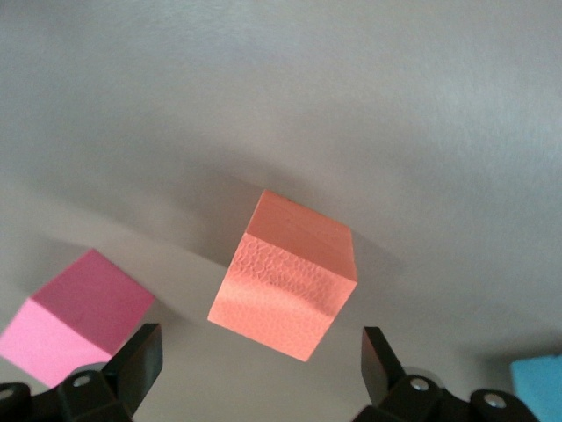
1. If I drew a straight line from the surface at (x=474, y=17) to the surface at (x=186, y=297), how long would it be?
about 249 millimetres
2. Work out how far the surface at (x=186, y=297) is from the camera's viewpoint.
about 257 millimetres
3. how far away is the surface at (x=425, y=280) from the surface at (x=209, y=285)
about 151 millimetres
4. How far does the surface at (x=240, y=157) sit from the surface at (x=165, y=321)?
about 149 millimetres
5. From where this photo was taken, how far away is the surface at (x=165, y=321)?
about 268 millimetres
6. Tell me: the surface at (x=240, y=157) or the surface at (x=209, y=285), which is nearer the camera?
the surface at (x=240, y=157)
